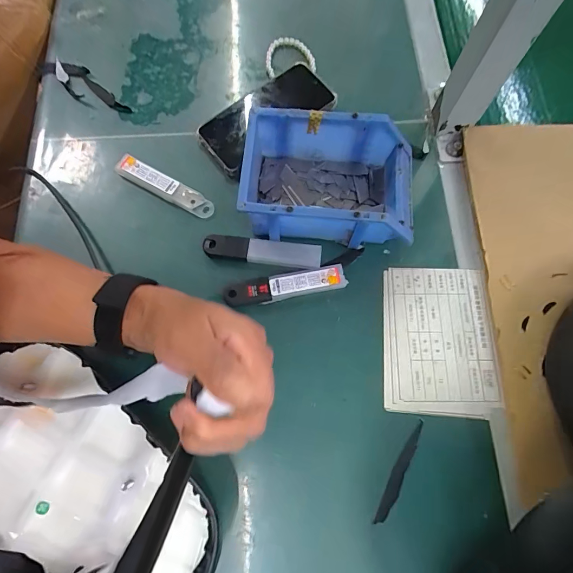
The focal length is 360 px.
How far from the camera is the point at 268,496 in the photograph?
1.123 feet

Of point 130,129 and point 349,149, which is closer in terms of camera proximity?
point 349,149

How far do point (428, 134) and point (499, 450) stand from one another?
35.7 centimetres

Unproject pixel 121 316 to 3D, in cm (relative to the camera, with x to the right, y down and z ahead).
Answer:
(-11.3, 2.0, 24.9)

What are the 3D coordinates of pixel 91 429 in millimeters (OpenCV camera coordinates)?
(-162, 118, 301)

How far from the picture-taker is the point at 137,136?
453mm

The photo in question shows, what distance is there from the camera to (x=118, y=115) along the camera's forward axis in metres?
0.459

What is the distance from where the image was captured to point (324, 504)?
1.116 ft

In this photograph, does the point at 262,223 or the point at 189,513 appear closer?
the point at 189,513

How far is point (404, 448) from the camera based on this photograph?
35.0 centimetres

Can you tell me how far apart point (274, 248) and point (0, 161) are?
1.420 ft

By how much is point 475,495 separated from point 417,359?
0.130 m

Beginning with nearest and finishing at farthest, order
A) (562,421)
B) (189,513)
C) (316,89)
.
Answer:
(189,513), (562,421), (316,89)

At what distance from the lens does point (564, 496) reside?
242mm

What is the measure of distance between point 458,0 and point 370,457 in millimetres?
606

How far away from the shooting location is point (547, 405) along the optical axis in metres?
0.349

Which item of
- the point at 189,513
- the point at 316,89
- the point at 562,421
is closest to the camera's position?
the point at 189,513

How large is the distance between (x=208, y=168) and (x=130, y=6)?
0.302 meters

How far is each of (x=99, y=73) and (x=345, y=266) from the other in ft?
1.350

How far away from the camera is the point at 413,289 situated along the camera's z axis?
39.2 cm

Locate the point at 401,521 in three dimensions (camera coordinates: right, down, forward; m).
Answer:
(0.105, 0.213, 0.329)

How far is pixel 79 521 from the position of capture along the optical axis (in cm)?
28.7

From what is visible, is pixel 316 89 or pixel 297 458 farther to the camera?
pixel 316 89
